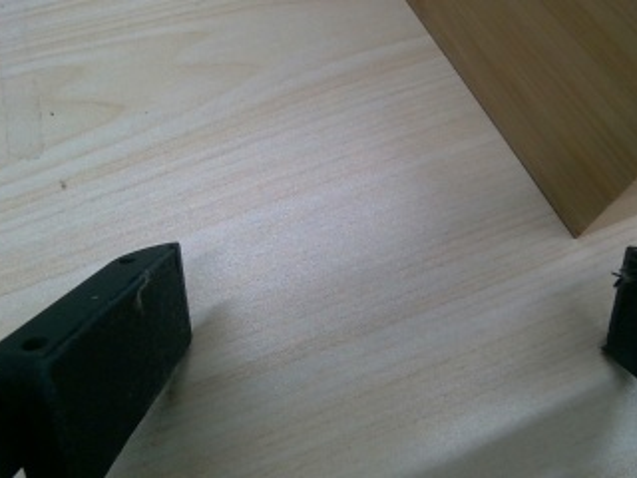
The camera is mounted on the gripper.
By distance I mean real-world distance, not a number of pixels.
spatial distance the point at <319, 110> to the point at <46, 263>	8.1 cm
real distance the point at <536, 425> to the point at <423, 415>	2.3 cm
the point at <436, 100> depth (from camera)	12.4 cm
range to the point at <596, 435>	8.2 cm
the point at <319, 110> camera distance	12.6 cm
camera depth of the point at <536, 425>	8.4 cm
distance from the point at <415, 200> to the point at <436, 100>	3.5 cm
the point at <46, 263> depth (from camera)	11.2 cm
